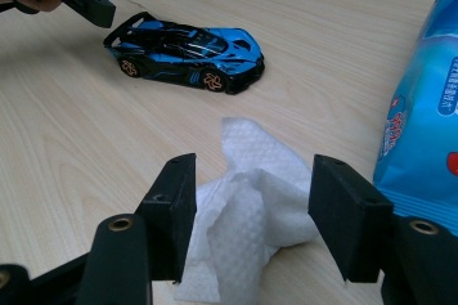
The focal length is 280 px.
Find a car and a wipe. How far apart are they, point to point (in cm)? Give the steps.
Car: at (206, 58), depth ≈ 24.0 cm
Wipe: at (438, 165), depth ≈ 12.3 cm
Gap in the image plane ≈ 14.1 cm
Depth gap = 24.0 - 12.3 = 11.7 cm
Total distance = √(gap in the image plane² + depth gap²) = √(14.1² + 11.7²) = 18.3 cm
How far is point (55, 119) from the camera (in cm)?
24.8
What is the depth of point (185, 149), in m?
0.206
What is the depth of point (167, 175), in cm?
8.5
